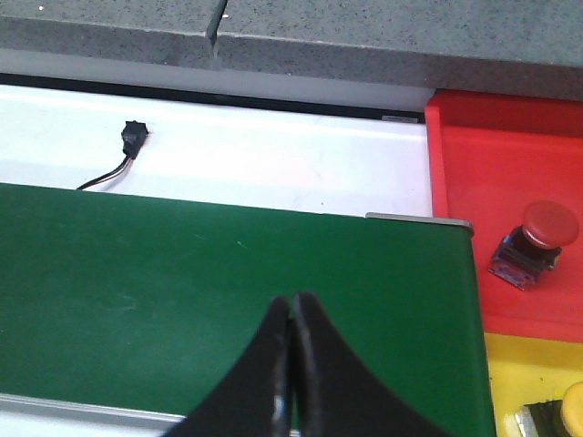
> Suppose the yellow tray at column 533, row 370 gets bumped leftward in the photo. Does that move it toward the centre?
Yes
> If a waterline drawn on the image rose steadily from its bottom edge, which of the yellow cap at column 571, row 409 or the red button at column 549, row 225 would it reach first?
The yellow cap
